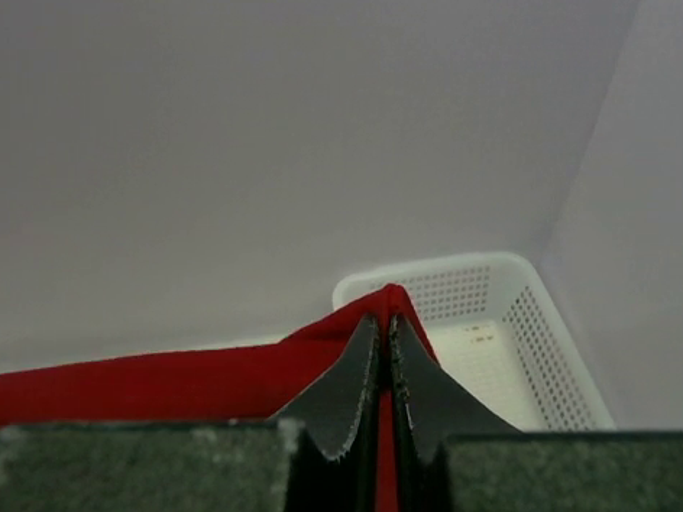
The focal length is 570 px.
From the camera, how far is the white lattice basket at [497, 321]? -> It's roughly 78.6 centimeters from the lens.
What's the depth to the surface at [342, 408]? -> It's about 8.5 centimeters away.
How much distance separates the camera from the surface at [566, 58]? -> The camera is 52.5 centimeters from the surface at [566, 58].
